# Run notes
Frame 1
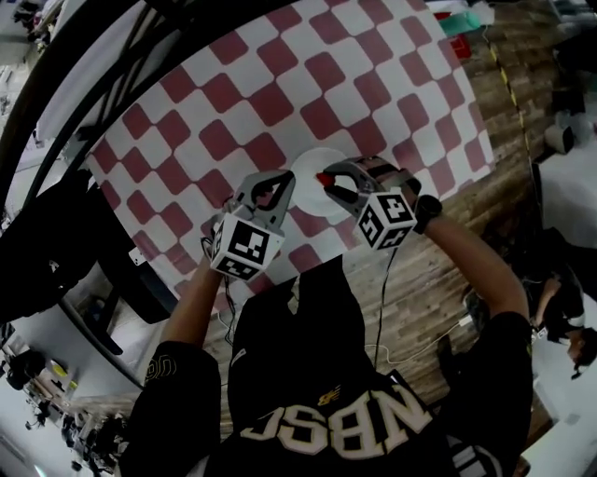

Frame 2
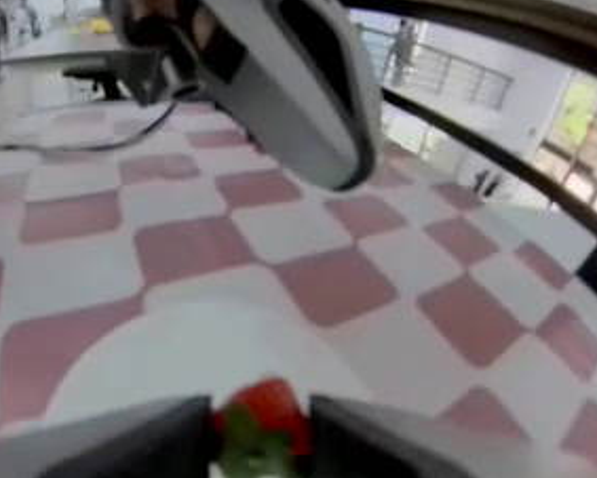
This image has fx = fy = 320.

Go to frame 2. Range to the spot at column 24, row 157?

27.8 centimetres

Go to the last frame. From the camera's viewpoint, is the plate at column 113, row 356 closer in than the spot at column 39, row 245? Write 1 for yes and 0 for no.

1

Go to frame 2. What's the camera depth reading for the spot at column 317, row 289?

22.3 centimetres

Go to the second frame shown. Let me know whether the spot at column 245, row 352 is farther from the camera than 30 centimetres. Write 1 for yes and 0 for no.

0

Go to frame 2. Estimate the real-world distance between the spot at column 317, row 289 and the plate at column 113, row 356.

13.9 centimetres

